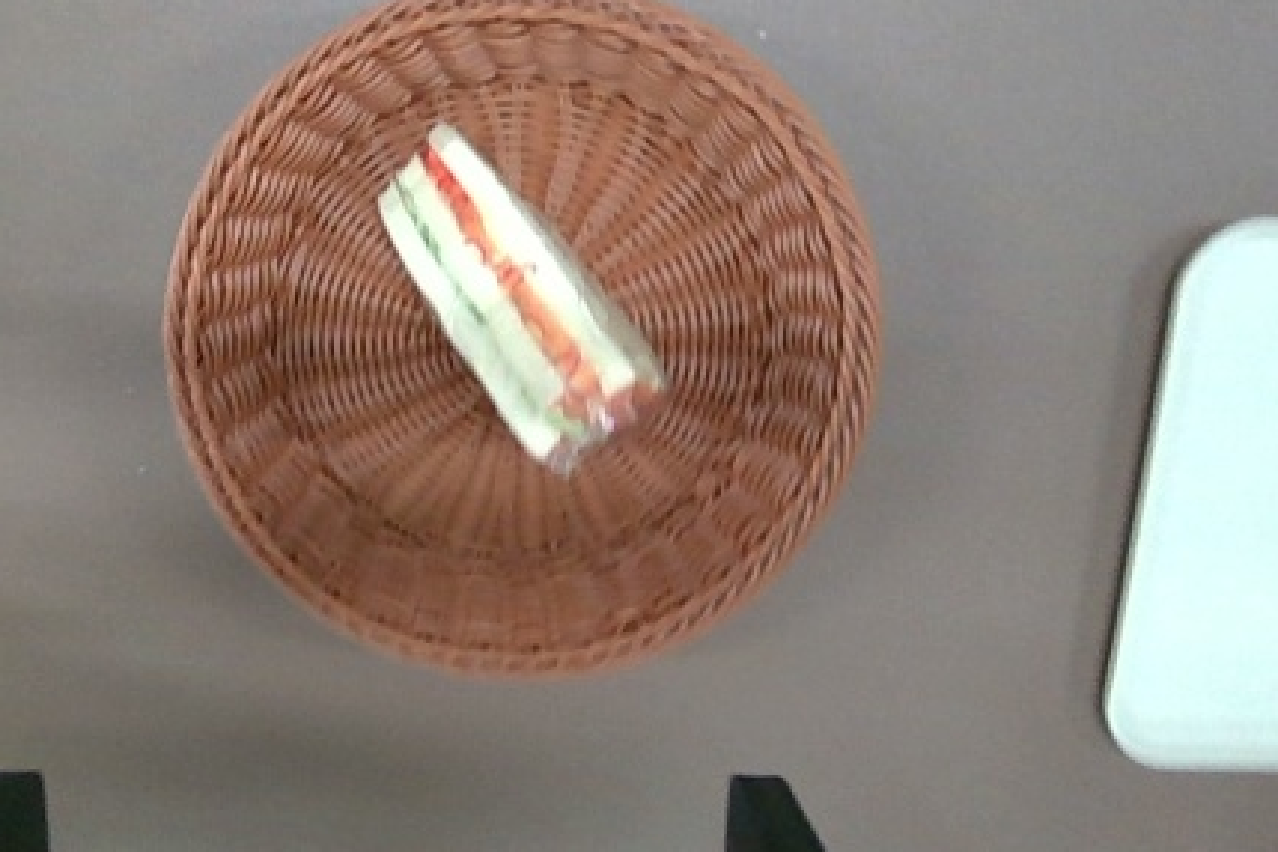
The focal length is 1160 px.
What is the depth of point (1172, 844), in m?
0.589
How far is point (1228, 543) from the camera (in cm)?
54.6
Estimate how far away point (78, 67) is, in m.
0.504
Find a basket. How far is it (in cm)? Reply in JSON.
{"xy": [350, 451], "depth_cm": 53.2}
